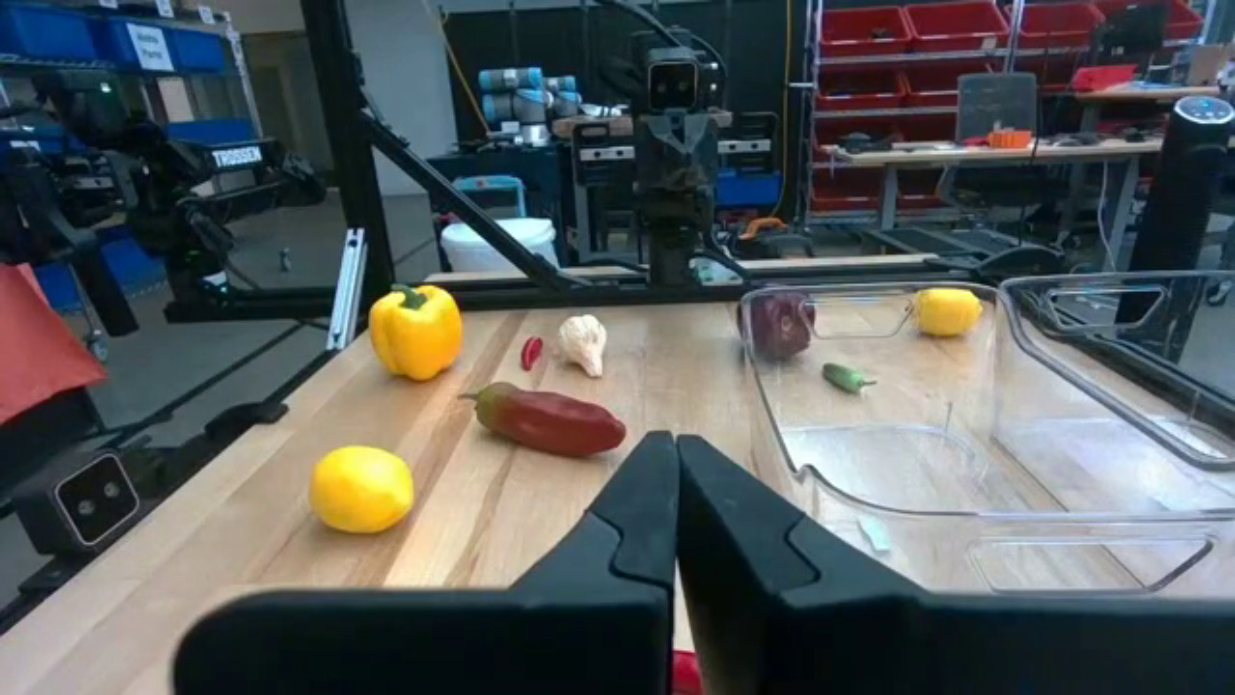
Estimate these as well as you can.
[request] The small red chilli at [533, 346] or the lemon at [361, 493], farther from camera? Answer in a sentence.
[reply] Out of the small red chilli at [533, 346] and the lemon at [361, 493], the one further from the camera is the small red chilli.
